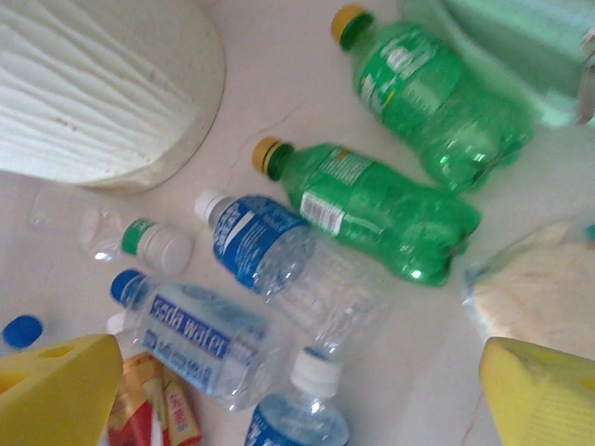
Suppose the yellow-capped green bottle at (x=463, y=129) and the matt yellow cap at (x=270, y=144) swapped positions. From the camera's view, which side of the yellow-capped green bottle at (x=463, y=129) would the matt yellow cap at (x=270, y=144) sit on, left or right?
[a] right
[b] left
[a] right
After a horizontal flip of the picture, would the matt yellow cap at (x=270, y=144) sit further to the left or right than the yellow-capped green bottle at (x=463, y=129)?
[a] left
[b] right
[b] right
